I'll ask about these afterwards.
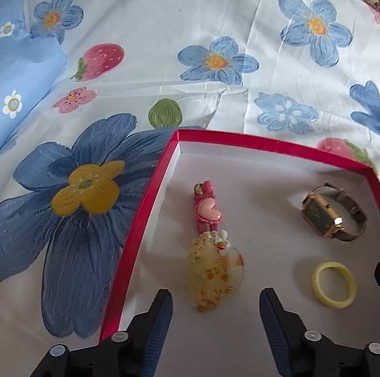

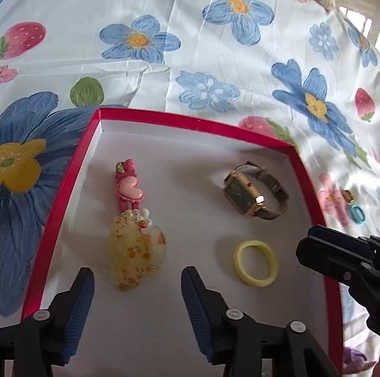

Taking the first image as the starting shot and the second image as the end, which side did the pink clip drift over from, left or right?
Right
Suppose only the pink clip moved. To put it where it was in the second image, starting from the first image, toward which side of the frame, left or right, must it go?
Left
